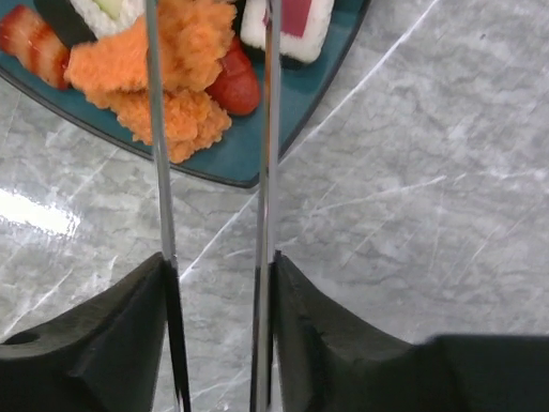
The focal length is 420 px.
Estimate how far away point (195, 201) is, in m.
0.248
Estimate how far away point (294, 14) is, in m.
0.203
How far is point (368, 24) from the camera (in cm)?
24.6
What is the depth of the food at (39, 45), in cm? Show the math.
Real size ~ 2.2 cm
Edge pixels: (24, 66), (52, 29)
Size in the image = sqrt((52 - 24)**2 + (66 - 29)**2) = 46 px
Depth = focal length * real size / size in the image = 420 * 2.2 / 46 = 20.1 cm
